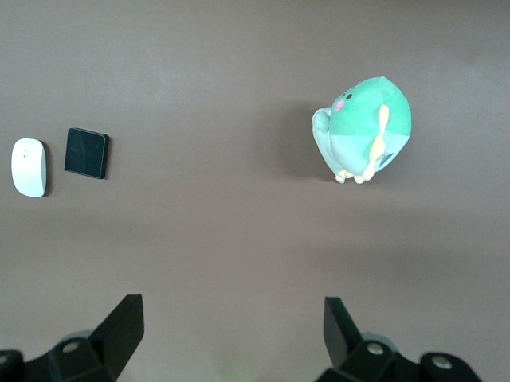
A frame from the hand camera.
Q: The phone: how wide?
A: 7.8 cm
Q: What is the longest measurement of the mouse?
A: 11.1 cm
Q: Is the breadth of the mouse smaller than 4 cm? Yes or no?
A: no
